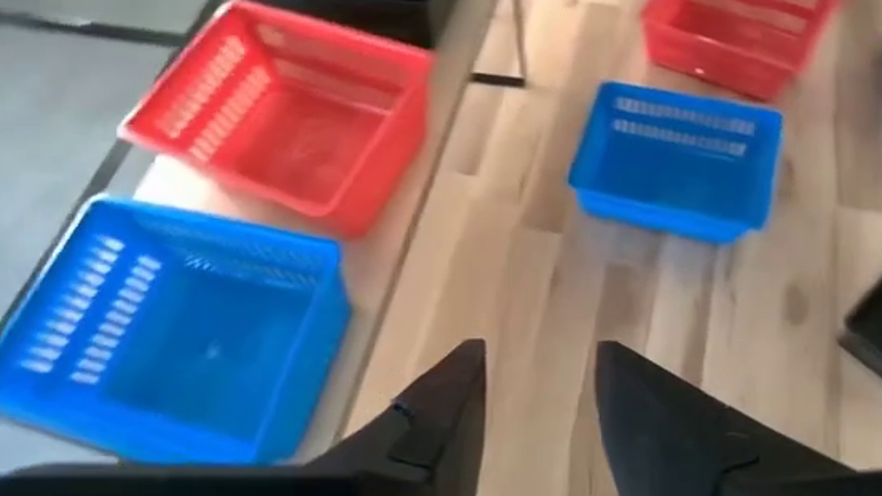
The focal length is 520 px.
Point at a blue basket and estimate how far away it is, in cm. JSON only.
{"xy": [160, 358], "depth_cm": 29.6}
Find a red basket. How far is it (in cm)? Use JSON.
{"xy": [284, 106], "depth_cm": 36.1}
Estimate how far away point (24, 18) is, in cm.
207.3
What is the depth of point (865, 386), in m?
0.384
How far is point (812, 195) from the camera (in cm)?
45.0
